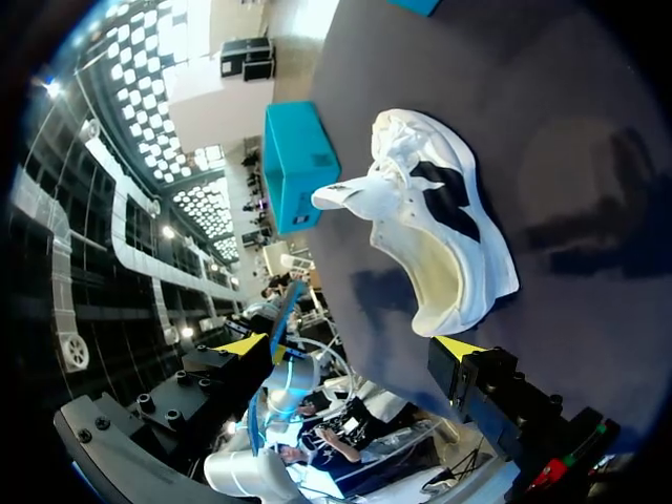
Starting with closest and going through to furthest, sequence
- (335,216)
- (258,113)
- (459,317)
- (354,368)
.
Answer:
(459,317), (335,216), (354,368), (258,113)

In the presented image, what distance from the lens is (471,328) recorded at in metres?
0.274

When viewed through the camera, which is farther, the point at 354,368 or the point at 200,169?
the point at 200,169

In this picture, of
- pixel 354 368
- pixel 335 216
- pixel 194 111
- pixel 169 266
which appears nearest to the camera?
pixel 335 216

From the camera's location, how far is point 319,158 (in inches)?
19.66

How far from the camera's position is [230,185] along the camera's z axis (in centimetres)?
650.3

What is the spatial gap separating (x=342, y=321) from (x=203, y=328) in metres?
7.721

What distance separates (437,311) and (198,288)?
27.428ft

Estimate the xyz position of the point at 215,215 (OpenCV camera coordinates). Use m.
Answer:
(-4.788, -1.500, 6.693)

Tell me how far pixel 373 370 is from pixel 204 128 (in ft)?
20.955

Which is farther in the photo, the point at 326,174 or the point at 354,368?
the point at 354,368

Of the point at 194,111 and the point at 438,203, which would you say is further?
the point at 194,111

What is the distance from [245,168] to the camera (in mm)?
6550

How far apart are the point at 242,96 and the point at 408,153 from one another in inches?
231.90

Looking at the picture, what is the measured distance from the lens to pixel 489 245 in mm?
193

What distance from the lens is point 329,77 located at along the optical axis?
0.418 metres

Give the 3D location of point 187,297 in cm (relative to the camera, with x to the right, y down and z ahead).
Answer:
(-559.0, 135.7, 597.0)

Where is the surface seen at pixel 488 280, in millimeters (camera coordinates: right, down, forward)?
(134, 22, 183)

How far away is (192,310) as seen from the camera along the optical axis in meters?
6.051

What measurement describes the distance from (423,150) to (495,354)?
20.9 cm

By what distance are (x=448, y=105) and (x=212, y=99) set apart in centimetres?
592.8

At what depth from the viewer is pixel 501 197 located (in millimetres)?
192

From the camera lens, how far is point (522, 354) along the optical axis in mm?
196
